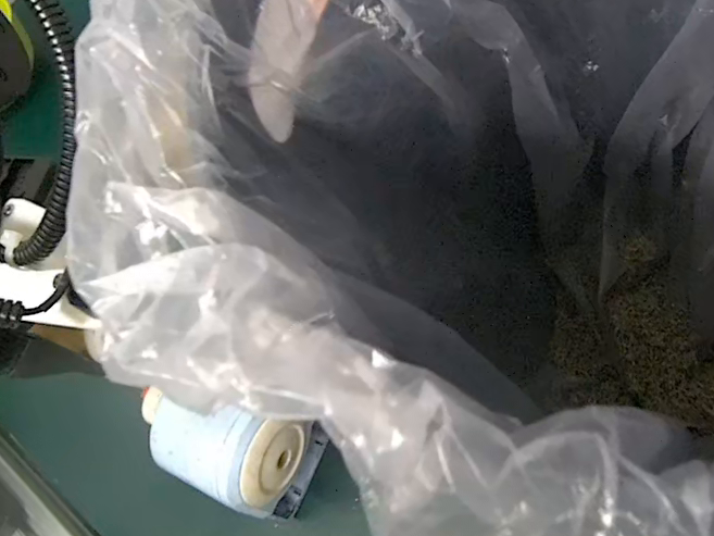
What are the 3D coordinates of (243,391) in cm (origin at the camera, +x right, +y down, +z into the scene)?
(-1.8, 1.9, 13.0)

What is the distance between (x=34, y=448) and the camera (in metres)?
0.522

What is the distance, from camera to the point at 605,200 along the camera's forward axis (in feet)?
1.163

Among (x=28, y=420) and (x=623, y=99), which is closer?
(x=623, y=99)

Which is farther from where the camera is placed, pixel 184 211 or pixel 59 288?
pixel 59 288

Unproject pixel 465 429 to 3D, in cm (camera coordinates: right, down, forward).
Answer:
(1.8, 2.3, 11.7)

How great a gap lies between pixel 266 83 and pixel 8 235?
0.613ft

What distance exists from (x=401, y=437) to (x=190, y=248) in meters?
0.055

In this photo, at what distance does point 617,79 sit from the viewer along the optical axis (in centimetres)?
30.2

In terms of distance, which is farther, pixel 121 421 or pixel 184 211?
pixel 121 421

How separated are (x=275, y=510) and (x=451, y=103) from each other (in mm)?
260

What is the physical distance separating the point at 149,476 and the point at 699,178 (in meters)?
0.360

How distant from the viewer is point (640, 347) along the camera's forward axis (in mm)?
365

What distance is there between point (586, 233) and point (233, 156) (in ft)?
0.805

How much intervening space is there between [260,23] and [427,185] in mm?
106

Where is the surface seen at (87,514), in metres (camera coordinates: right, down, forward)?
(-0.159, 0.137, 0.489)

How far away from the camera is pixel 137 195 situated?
0.152m

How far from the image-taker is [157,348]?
5.48 inches

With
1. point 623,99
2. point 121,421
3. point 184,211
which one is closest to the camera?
point 184,211

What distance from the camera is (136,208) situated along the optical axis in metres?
0.151

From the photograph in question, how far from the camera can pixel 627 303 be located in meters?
0.366

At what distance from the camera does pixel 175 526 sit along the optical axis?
46.2 centimetres

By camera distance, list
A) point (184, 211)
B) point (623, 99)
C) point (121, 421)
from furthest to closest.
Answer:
point (121, 421) > point (623, 99) > point (184, 211)
